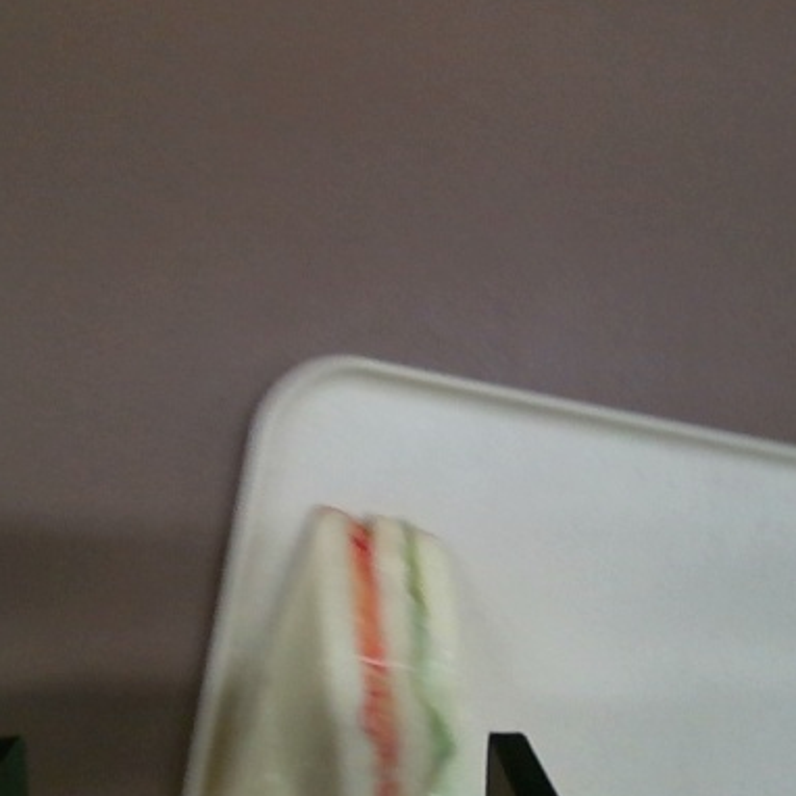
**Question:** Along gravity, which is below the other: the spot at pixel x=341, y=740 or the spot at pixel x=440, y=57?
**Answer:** The one that's lower is the spot at pixel x=440, y=57.

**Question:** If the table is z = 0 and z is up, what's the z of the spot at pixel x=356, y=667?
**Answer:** Relative to the table, the height of the spot at pixel x=356, y=667 is 1.1 in.

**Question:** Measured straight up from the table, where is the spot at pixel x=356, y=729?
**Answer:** The spot at pixel x=356, y=729 is 1.4 in above the table.

